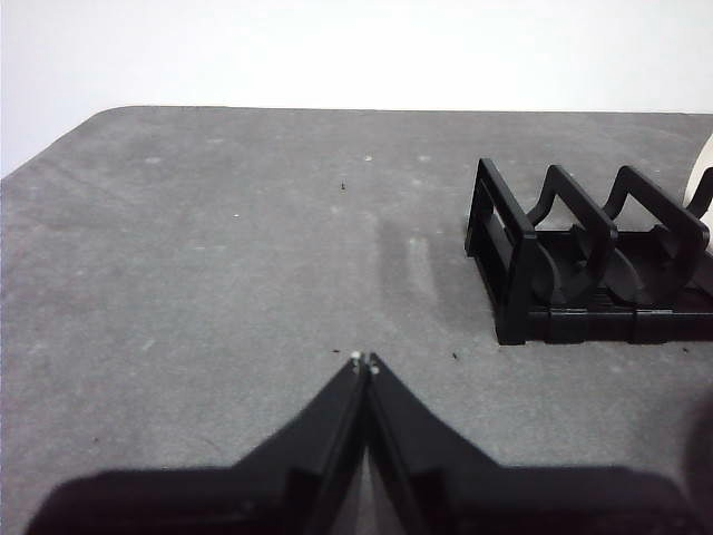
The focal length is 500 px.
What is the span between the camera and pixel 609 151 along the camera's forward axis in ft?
2.031

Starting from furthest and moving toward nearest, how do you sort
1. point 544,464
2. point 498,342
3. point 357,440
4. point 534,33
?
1. point 534,33
2. point 498,342
3. point 544,464
4. point 357,440

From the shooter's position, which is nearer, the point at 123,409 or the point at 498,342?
the point at 123,409

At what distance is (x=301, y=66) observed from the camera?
0.725 m

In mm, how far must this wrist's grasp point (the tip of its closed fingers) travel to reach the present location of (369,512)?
125

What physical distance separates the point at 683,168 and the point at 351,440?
24.36 inches

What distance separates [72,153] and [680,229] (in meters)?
0.589

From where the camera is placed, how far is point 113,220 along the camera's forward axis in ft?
1.435

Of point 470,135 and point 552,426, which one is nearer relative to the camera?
point 552,426

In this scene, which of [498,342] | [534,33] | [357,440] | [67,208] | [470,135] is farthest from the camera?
[534,33]

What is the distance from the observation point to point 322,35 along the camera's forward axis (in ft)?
2.314

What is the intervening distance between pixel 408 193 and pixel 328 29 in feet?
1.106

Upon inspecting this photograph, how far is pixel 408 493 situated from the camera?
0.074 metres

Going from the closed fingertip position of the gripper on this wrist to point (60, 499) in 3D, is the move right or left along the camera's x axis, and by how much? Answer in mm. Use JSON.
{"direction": "left", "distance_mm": 32}

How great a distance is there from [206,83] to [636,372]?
2.181 ft

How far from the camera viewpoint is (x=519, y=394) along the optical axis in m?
0.286

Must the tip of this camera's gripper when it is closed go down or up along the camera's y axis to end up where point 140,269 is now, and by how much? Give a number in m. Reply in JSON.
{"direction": "up", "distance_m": 0.026}

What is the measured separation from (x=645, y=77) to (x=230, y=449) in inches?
31.03

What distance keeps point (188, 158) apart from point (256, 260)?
0.236 m

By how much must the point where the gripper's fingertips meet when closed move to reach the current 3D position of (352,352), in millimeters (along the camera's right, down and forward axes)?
(-7, 25, 176)

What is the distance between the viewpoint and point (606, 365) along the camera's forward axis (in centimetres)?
30.8

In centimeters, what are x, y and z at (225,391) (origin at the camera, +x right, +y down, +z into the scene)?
(-7.6, 6.8, 27.8)

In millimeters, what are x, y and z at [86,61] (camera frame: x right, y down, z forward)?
(-387, -287, 706)

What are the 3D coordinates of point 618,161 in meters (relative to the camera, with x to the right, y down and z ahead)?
(0.297, -0.125, 0.594)

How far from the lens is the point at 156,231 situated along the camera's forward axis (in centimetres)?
42.4

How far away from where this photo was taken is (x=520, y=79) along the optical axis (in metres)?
0.748
